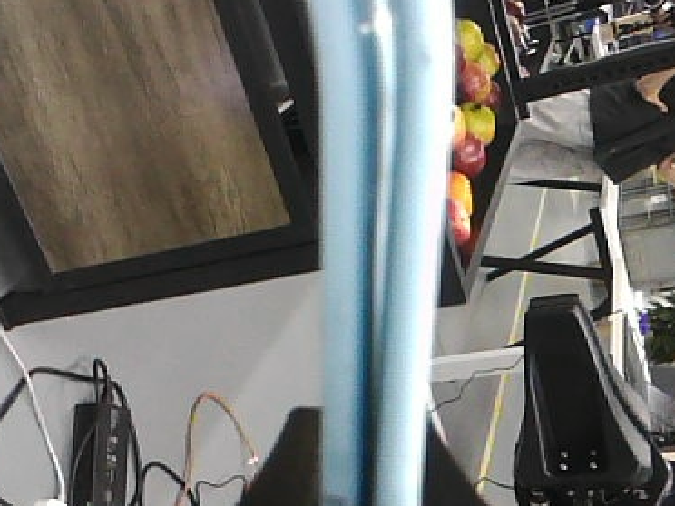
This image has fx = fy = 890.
Operator: How far does pixel (111, 42) lie from the point of view of this shot, in cm?
Robot: 114.3 centimetres.
Operator: How far does pixel (22, 479) lie from the point of view of this shot, in cm?
Robot: 139.0 centimetres.
Operator: How far does pixel (97, 238) lie from the point of view of this shot, in cm?
Robot: 129.8 centimetres.
